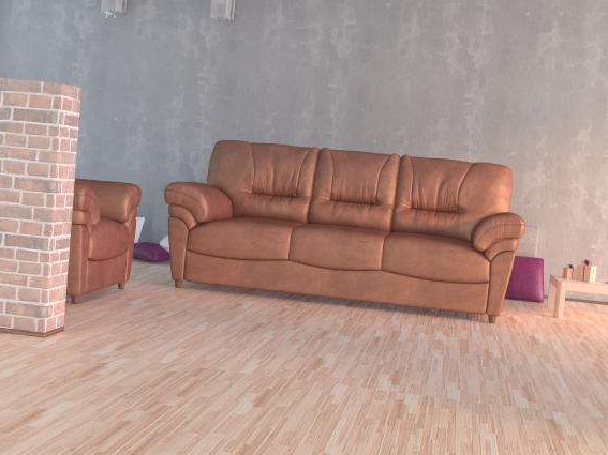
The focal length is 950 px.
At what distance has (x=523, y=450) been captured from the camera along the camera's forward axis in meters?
2.90

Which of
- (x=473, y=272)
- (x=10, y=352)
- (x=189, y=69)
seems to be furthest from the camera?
(x=189, y=69)

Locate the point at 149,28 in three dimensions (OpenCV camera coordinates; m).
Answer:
(-1.23, -1.59, 7.61)

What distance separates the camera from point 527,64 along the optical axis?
7153 millimetres

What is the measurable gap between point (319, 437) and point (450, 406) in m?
0.73

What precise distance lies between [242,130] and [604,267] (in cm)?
297

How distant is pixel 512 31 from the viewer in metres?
7.16

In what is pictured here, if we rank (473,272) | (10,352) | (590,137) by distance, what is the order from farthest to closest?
1. (590,137)
2. (473,272)
3. (10,352)

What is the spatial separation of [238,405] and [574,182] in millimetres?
4677

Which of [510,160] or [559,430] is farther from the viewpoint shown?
[510,160]

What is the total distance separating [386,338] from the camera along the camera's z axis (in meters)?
4.71

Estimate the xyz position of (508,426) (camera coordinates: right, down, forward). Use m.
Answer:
(0.69, 0.67, 3.18)

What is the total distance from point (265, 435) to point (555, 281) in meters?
3.84

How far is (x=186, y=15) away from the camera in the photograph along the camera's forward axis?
756 centimetres

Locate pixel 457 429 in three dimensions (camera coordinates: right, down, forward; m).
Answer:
(0.50, 0.66, 3.08)

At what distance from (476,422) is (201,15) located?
5.13 metres

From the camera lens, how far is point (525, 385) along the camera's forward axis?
12.7 ft

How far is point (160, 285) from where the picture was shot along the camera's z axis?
593cm

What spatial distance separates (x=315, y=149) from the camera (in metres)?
6.53

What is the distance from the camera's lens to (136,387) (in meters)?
3.26

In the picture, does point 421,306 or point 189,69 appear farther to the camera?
point 189,69

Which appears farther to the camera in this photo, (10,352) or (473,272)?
(473,272)

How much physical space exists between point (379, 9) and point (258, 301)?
284 cm
